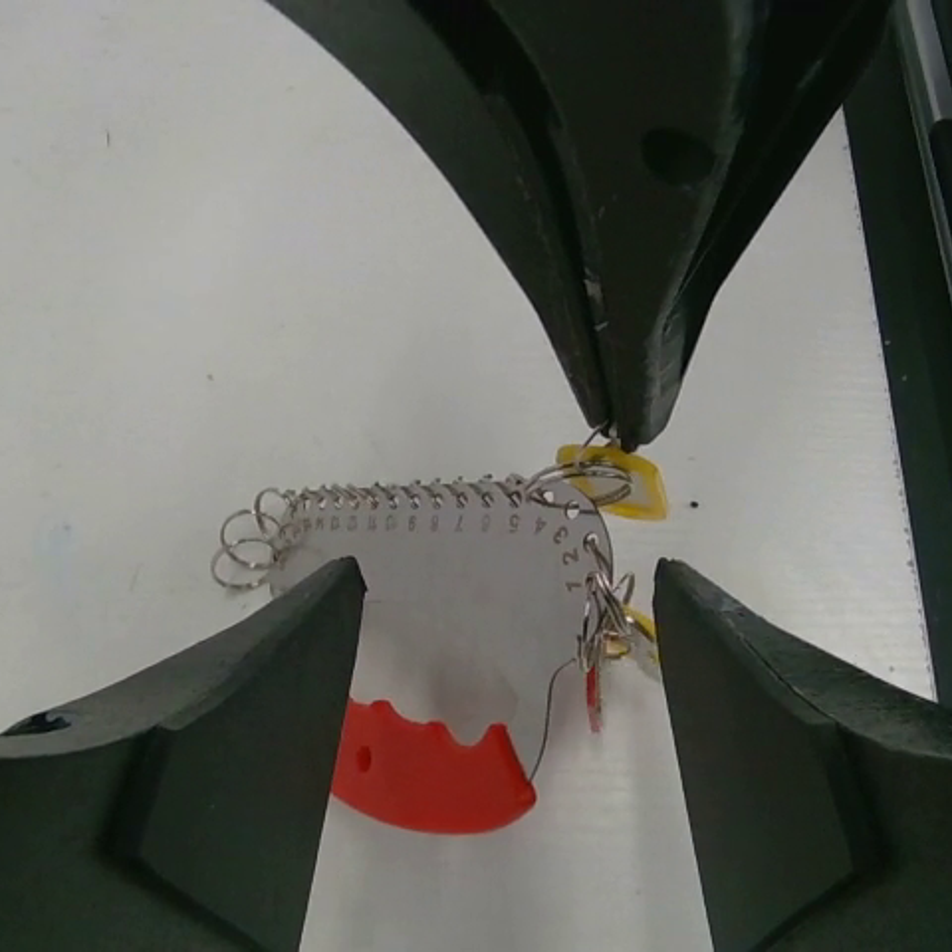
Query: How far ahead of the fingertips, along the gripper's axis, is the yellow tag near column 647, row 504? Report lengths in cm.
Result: 2.5
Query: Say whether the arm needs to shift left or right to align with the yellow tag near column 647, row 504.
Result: right
